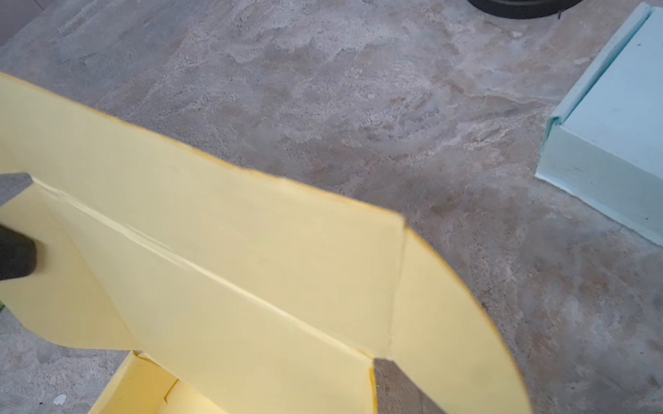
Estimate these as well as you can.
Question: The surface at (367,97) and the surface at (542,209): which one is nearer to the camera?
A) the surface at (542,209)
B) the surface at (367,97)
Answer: A) the surface at (542,209)

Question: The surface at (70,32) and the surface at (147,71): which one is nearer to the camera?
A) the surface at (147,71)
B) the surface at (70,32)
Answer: A) the surface at (147,71)

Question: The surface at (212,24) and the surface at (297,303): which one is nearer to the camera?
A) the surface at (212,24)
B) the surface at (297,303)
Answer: B) the surface at (297,303)

